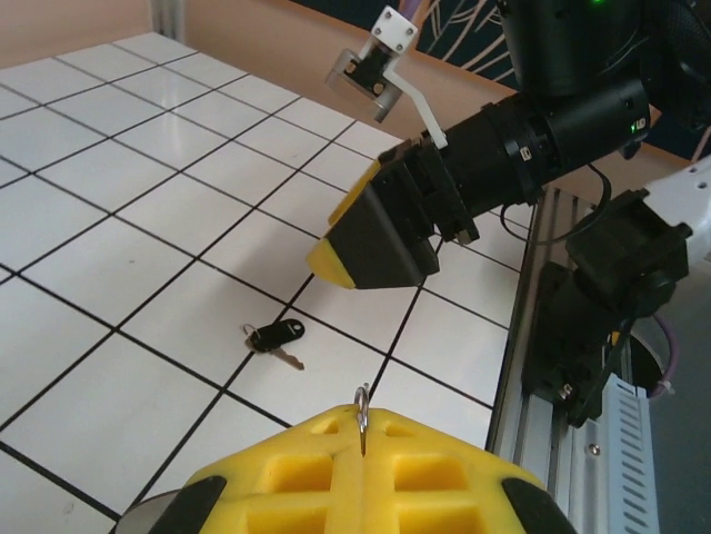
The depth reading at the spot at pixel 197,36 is 795 millimeters.
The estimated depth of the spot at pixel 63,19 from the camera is 631 millimeters.
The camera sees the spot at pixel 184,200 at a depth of 466 millimeters.
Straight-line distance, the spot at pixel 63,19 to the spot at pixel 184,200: 411 millimeters.
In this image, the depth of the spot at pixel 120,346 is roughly 332 millimeters.
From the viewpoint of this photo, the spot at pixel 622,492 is 344 millimeters away.
